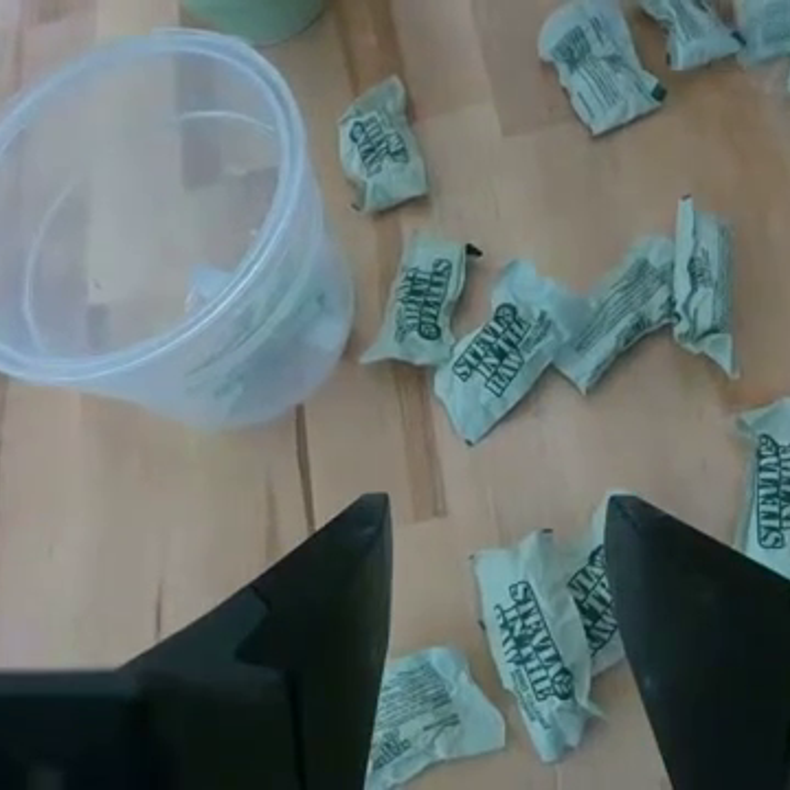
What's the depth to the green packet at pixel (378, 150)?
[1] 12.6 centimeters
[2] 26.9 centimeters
[2] 26.9 centimeters
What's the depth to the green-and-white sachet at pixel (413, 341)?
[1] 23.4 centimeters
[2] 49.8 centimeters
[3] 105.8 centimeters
[1] 23.4 centimeters
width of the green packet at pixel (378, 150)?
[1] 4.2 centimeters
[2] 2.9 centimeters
[2] 2.9 centimeters
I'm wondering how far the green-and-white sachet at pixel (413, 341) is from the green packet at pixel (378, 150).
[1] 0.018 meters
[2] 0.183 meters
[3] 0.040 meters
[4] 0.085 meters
[4] 0.085 meters
